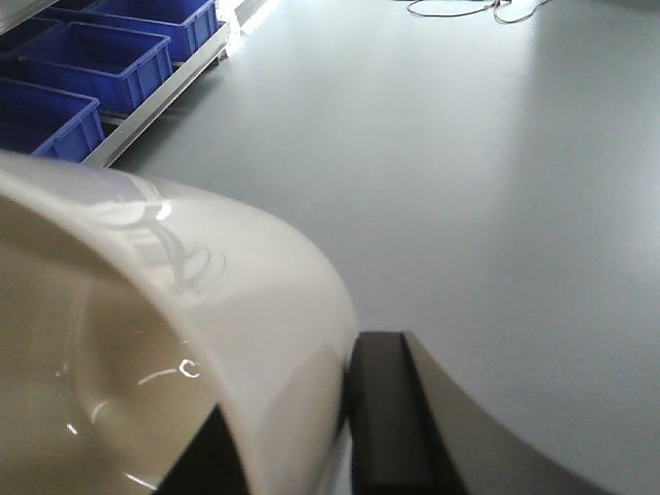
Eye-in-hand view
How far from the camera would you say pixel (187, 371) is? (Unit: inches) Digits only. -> 6.8
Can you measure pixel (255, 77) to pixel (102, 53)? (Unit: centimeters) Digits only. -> 67.4
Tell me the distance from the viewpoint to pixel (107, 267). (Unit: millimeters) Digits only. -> 165
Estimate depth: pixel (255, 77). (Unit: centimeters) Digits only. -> 247.1
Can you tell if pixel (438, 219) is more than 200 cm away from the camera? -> no
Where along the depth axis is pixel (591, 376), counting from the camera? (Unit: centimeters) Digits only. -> 112.2
